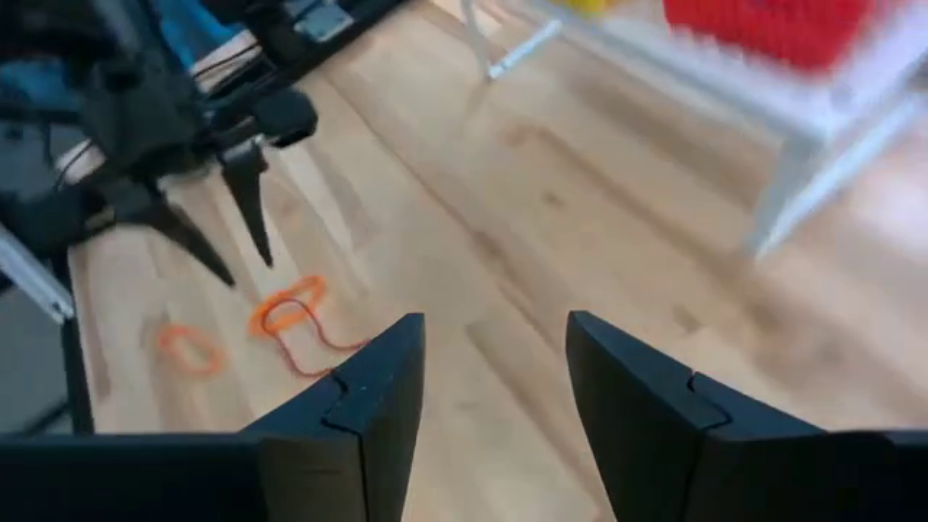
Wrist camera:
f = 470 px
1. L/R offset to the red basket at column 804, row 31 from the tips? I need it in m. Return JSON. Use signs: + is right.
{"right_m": 0.144}
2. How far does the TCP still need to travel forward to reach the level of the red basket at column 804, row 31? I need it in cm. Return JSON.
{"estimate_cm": 13.8}
